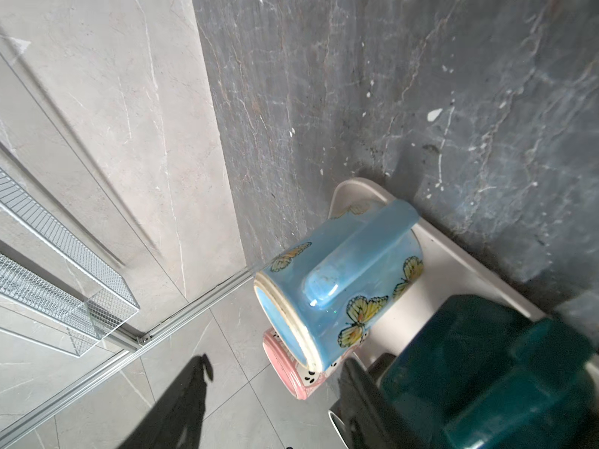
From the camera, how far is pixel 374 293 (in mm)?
186

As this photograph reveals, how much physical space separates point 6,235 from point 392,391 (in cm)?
56.4

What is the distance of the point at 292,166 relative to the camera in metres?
0.308

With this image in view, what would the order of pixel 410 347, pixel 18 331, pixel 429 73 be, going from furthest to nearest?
pixel 18 331, pixel 410 347, pixel 429 73

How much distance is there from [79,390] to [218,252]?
1.826 feet

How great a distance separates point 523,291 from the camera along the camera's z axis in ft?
0.544

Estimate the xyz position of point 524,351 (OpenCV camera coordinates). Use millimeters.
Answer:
(106, 56, 133)

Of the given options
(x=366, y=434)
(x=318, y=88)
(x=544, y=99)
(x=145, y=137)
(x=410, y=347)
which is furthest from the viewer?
(x=145, y=137)

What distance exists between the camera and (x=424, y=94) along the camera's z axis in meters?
0.155

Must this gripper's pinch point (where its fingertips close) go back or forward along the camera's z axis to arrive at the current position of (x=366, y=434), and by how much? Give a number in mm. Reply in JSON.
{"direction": "back", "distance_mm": 20}

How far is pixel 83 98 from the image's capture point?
321 mm

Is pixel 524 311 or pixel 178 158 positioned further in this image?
pixel 178 158

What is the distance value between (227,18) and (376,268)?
0.939ft

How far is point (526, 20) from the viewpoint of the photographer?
113 mm

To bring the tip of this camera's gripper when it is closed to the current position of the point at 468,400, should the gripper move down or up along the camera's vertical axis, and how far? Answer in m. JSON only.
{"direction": "down", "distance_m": 0.038}

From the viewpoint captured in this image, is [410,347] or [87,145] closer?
[410,347]

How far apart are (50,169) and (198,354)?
64.6 cm

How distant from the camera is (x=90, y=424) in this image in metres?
0.656

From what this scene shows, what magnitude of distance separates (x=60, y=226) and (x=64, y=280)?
169 mm

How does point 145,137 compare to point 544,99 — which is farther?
point 145,137

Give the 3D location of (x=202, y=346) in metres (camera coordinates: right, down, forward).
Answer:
(-0.321, 0.374, 0.795)

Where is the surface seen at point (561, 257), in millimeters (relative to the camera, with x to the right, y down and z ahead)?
(130, 15, 143)

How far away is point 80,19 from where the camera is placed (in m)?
0.275

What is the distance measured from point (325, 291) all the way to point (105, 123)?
0.413 m

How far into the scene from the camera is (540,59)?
115 millimetres

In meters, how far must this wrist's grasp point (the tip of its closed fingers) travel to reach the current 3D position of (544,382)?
0.118

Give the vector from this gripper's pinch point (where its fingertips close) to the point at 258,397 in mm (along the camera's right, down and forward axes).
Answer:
(-111, 427, 638)
